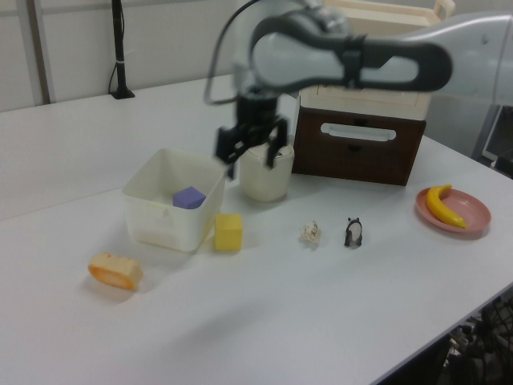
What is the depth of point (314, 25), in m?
0.648
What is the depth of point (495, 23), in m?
0.567
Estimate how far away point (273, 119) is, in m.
0.831
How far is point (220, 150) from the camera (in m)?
0.855
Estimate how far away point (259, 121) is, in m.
0.817
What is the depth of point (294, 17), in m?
0.645
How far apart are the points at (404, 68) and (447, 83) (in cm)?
5.6
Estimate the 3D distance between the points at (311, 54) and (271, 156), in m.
0.327
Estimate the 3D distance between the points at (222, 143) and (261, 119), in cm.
8.0
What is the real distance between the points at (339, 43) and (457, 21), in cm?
14.2
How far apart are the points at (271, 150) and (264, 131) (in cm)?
6.7
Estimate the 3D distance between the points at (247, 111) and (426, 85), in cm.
31.5
